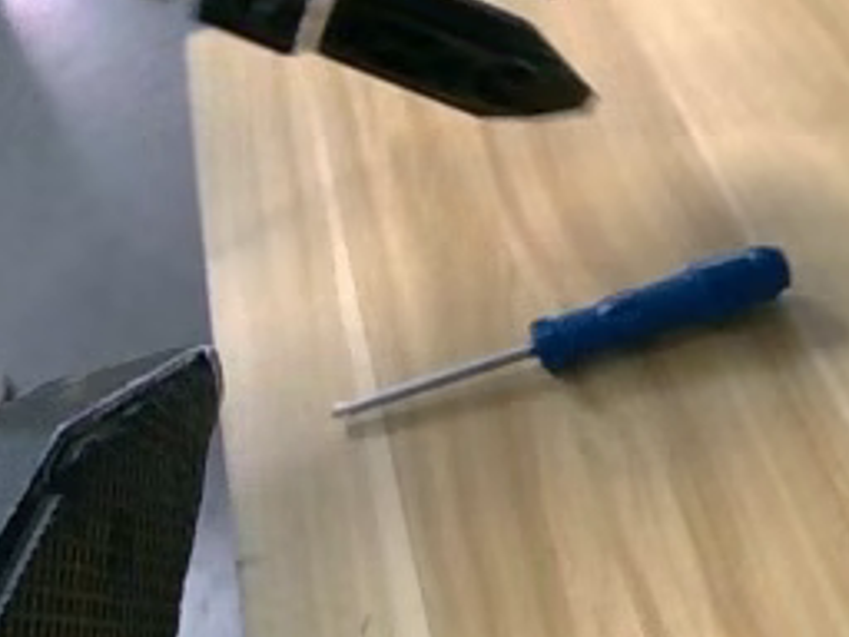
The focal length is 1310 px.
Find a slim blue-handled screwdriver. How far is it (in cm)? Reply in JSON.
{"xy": [721, 286], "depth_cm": 42.5}
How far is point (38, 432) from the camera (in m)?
0.078
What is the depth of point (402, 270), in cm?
47.1
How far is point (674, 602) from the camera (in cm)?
36.3
